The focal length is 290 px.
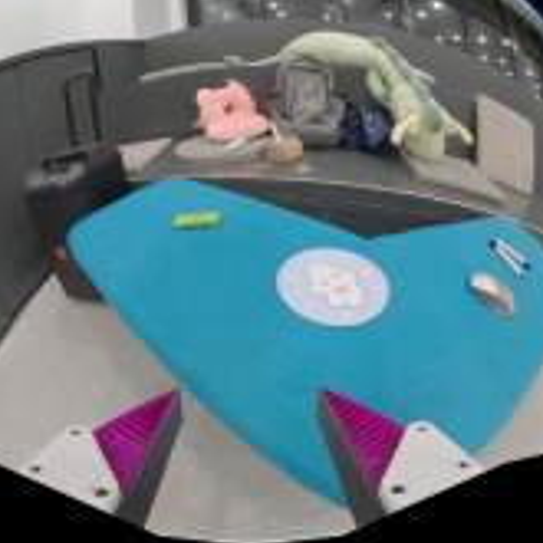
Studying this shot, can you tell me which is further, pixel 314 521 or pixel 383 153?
pixel 383 153

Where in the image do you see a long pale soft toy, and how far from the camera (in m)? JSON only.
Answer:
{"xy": [370, 74], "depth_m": 1.050}

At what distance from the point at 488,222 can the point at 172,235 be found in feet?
3.171

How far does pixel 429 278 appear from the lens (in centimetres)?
51.4

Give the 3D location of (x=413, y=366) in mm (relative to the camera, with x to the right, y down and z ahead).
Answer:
(207, 134, 363)

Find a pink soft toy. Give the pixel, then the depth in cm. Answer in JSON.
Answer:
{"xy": [228, 113], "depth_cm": 124.2}

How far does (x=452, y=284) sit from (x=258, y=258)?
0.402 m

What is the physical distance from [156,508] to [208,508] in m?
0.143

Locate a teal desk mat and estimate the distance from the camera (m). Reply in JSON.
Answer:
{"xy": [245, 287], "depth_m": 0.499}

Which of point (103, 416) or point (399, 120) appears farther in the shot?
point (399, 120)

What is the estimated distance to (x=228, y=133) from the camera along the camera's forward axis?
1139 millimetres

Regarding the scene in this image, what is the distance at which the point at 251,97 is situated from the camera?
1.233 m

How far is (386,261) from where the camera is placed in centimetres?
55.7

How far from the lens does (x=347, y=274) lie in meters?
0.521

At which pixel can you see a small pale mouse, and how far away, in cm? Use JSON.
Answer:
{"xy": [491, 294], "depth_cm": 44.1}

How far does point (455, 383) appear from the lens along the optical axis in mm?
333

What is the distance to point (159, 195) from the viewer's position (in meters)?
0.828

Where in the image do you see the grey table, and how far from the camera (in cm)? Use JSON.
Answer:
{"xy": [347, 172], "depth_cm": 97.0}

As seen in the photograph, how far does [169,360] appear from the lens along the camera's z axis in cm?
40.1

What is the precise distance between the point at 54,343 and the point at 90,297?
0.819 ft

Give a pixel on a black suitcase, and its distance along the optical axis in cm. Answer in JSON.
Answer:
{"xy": [64, 208], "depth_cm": 69.6}

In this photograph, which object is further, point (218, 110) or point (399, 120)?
point (218, 110)

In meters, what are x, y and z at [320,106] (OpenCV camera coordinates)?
(0.226, -0.720, 1.101)
